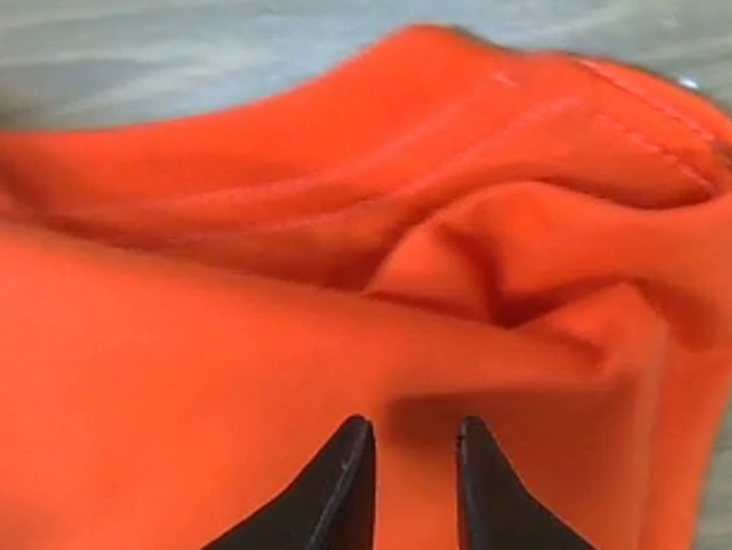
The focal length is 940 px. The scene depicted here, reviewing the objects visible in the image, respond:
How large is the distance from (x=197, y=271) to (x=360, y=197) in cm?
3.5

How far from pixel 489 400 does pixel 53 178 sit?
11.3 cm

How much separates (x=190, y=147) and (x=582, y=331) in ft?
0.305

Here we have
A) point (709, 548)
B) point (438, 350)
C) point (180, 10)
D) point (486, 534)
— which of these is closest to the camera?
point (486, 534)

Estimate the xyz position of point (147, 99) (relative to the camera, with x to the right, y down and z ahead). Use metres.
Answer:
(-0.047, -0.038, 0.209)

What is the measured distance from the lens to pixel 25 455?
199mm

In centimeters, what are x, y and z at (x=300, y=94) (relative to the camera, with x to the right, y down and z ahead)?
(-1.2, -3.5, 18.7)

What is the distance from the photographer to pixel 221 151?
19.8 cm

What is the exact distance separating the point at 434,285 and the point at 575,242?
2.6 centimetres

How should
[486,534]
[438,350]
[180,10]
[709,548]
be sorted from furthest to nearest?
[180,10], [709,548], [438,350], [486,534]

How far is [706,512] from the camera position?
0.179 meters

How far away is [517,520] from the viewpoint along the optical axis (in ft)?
0.324

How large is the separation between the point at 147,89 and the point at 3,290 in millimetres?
54

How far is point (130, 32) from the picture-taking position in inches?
8.15

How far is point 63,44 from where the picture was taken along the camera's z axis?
0.214m

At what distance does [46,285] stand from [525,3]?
103mm

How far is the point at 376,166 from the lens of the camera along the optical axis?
183mm

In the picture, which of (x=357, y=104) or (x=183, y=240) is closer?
(x=357, y=104)

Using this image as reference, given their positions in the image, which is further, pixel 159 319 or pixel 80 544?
pixel 80 544

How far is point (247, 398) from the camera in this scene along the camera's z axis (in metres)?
0.174

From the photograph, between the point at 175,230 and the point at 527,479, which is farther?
the point at 175,230

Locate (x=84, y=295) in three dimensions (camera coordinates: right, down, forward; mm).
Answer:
(-51, 4, 177)

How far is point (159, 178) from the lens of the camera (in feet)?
0.671
